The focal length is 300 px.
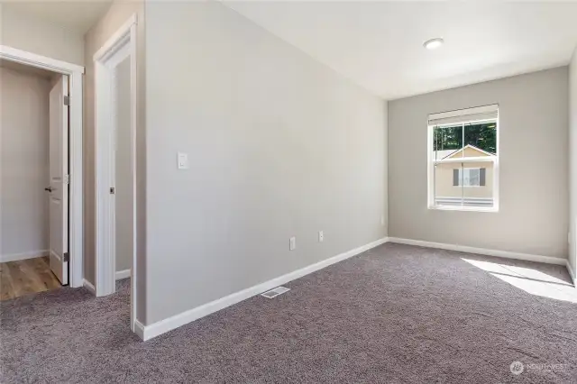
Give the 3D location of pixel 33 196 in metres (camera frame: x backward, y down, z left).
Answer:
(-3.98, 0.07, 3.43)

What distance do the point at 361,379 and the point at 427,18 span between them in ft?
9.05

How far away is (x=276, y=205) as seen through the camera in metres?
2.84

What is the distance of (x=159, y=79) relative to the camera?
193cm

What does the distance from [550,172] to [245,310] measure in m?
3.98

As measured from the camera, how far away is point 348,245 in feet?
13.0

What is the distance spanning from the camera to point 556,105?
3.59m

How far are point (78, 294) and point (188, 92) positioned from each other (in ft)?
6.81

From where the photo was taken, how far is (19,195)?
12.7 ft

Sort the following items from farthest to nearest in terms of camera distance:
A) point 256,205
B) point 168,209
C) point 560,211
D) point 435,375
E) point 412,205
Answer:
point 412,205, point 560,211, point 256,205, point 168,209, point 435,375

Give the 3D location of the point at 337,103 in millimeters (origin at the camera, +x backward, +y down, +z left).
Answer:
(-3727, -1118, -619)

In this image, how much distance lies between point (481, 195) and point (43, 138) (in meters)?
6.12

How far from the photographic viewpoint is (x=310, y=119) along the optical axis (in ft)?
10.7

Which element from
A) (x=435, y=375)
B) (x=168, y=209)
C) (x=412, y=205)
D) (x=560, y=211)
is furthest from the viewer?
(x=412, y=205)

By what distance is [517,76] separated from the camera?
3.85 meters

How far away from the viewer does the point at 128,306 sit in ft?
7.86

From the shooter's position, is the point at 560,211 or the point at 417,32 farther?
the point at 560,211

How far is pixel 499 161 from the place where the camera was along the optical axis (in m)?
3.98

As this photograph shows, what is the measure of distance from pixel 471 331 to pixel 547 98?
332cm

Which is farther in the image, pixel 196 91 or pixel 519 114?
pixel 519 114

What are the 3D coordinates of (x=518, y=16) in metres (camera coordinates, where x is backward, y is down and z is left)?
(-2.50, -1.48, -1.95)

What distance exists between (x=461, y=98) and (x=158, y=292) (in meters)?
4.56

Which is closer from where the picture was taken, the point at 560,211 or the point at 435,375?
the point at 435,375
